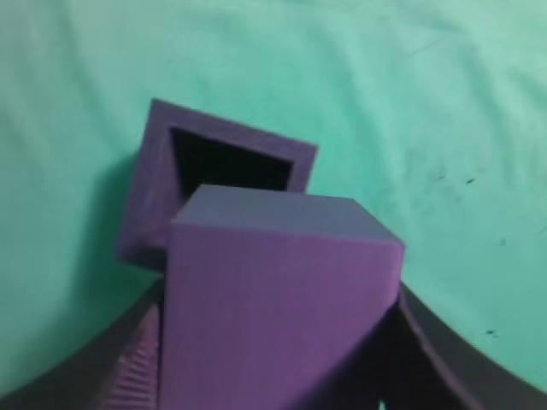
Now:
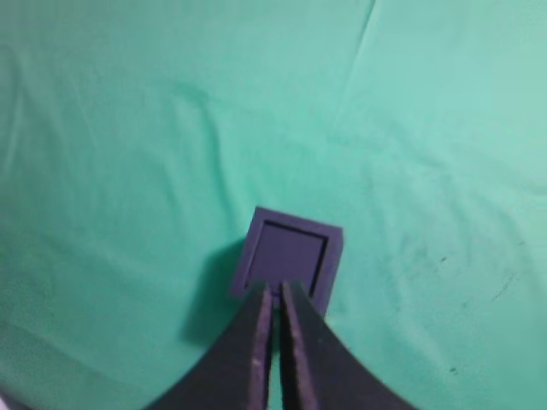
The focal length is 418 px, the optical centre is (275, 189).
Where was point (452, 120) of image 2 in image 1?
out of view
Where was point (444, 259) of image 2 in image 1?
[470, 180]
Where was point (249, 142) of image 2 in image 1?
[131, 15]
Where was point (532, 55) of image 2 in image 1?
out of view
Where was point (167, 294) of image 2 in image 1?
[50, 290]
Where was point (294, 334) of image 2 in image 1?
on the gripper
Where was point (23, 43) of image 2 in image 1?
out of view
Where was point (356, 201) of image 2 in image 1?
[330, 103]
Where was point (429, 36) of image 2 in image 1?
out of view
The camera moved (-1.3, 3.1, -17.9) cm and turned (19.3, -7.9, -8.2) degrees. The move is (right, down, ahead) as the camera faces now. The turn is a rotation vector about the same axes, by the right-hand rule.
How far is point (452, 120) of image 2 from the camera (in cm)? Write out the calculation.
Same point in image 1: out of view, so can't triangulate
Depth ≈ 44.5 cm
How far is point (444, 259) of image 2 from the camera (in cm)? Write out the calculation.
Same point in image 1: (470, 180)
Lens distortion: small
With the camera's turn undone = (470, 180) rotated by (-19.3, 7.9, 8.2) degrees = (550, 368)
Shift in y = 368 - 259 = 109 px
Pixels from centre = 368 - 189 = 179 px
Depth = (focal length · move down - pixels from centre · move ahead) / shift = (418 · 3.1 - 179 · (-17.9)) / 109 = (1295.8 - (-3204.1)) / 109 = 4499.9 / 109 = 41.3 cm
